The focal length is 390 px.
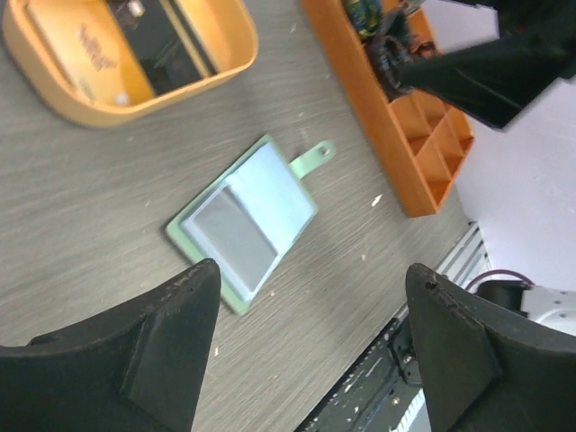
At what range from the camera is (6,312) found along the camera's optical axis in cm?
24.6

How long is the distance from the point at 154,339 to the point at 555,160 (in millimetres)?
755

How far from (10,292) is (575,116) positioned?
761mm

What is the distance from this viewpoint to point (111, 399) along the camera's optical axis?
2.86 inches

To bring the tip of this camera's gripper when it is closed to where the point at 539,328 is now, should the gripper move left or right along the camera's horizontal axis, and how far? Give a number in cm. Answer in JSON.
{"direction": "right", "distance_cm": 4.3}

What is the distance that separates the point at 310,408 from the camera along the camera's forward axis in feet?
1.293

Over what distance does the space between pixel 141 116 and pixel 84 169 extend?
0.216 ft

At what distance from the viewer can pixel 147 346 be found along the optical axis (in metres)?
0.087

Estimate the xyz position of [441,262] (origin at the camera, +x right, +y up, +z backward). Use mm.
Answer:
(263, -79, -646)

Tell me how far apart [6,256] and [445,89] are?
29.6 cm

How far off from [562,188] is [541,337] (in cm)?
73.6

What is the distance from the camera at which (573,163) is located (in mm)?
627

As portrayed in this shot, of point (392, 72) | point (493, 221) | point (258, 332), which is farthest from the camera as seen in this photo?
point (493, 221)

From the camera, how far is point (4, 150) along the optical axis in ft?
0.852

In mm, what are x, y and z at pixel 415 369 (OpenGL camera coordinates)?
(174, -210, -516)

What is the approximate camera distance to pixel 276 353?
1.239ft

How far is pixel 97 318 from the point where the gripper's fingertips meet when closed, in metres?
0.078

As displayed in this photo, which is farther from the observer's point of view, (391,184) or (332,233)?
(391,184)

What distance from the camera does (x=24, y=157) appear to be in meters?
0.266

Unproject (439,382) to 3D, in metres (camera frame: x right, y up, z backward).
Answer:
(0.042, -0.046, -0.103)

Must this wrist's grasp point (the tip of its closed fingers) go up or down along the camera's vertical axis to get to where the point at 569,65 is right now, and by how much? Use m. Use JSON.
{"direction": "up", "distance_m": 0.102}

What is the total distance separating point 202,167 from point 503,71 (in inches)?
9.79

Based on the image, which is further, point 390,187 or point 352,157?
point 390,187

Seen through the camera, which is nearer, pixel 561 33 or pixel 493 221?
pixel 561 33

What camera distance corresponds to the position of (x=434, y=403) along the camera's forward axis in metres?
0.108

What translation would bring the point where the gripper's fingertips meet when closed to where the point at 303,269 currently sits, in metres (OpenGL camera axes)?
(0.009, -0.039, -0.272)

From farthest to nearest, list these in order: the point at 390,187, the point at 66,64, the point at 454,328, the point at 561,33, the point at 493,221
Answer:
the point at 493,221 → the point at 390,187 → the point at 66,64 → the point at 561,33 → the point at 454,328
